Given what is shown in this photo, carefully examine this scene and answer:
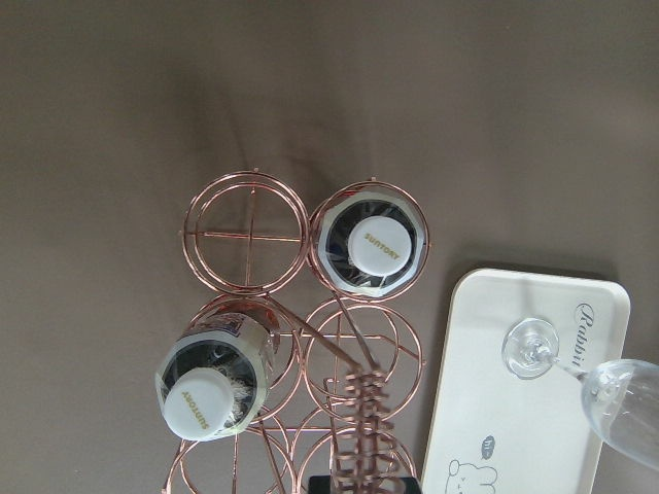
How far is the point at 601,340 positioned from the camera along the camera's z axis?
1.801ft

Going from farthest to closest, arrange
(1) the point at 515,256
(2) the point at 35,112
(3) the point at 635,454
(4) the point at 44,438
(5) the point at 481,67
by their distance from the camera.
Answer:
(1) the point at 515,256
(5) the point at 481,67
(4) the point at 44,438
(2) the point at 35,112
(3) the point at 635,454

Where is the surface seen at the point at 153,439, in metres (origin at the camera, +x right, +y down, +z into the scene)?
(-0.167, 0.180, 0.453)

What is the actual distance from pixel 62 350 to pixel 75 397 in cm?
4.6

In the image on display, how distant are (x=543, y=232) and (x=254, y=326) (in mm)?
345

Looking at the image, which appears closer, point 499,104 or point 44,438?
point 44,438

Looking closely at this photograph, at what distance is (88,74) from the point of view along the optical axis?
1.316ft

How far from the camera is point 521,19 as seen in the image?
1.574 feet

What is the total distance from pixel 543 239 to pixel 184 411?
421 millimetres

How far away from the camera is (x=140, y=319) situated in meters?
0.44

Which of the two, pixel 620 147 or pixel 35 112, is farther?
pixel 620 147

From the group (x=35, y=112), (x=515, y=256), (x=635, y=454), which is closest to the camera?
(x=635, y=454)

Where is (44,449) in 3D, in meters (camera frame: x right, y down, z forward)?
(-0.259, 0.181, 0.433)

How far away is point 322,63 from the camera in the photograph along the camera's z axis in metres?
0.44

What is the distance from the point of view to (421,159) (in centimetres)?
47.6

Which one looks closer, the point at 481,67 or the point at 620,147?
the point at 481,67

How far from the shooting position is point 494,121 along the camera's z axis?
0.49 metres

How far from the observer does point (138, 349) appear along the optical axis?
439 mm

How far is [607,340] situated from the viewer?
0.55m

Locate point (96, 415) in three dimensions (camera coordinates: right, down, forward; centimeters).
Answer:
(-21.4, 15.2, 43.9)

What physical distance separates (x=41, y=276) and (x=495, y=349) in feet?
1.48

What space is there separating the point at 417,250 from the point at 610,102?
0.37m

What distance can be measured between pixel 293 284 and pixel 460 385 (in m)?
0.22
